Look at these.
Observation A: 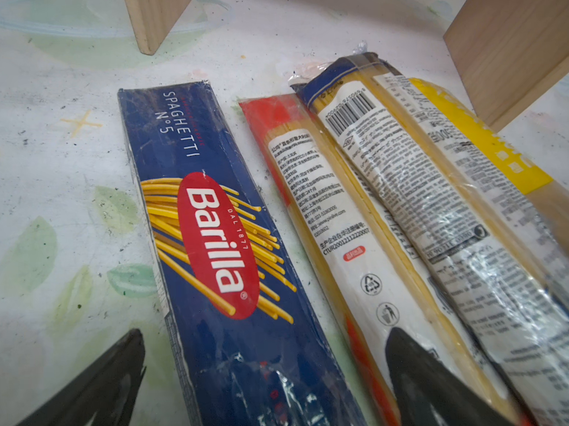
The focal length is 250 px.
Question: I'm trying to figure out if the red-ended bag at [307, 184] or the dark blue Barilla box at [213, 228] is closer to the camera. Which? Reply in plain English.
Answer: the dark blue Barilla box

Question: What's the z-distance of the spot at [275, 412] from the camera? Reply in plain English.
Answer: About 10.0 centimetres.

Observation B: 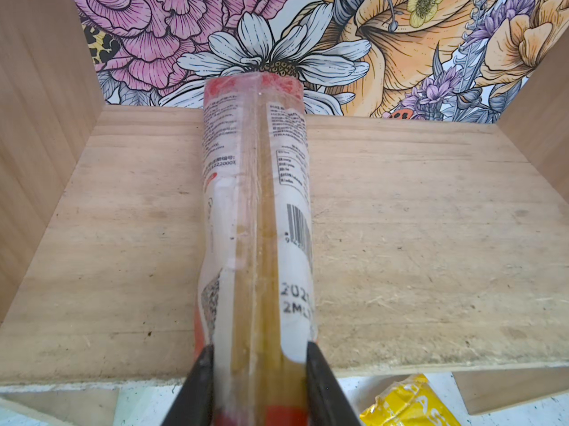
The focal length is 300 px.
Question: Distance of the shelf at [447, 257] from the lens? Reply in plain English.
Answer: The shelf at [447, 257] sits about 20.5 centimetres away.

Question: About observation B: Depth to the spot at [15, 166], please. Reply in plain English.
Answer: That's 14.0 centimetres.

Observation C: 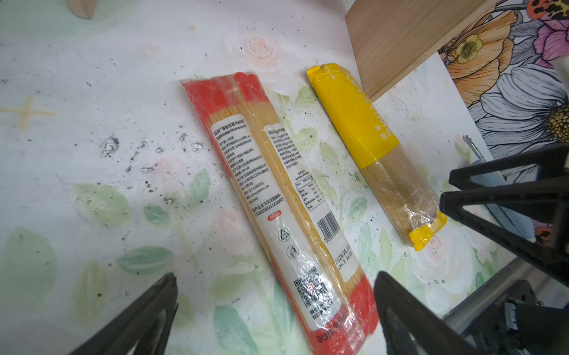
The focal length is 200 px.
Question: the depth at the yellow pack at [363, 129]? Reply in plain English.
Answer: The yellow pack at [363, 129] sits about 27.6 centimetres away.

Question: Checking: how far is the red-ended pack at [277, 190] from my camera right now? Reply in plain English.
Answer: The red-ended pack at [277, 190] sits about 18.6 centimetres away.

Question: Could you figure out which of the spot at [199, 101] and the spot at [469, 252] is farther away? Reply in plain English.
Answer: It would be the spot at [469, 252].

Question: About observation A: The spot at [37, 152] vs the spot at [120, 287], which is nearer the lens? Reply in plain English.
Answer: The spot at [120, 287] is closest.

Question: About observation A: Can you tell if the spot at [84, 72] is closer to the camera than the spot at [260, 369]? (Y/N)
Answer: N

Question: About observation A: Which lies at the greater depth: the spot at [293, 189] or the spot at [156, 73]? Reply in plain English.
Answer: I think the spot at [156, 73].

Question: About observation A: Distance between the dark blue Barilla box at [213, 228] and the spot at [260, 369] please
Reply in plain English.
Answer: It comes to 6.6 centimetres.

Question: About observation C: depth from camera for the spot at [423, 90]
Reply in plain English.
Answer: Somewhere near 45.9 centimetres.

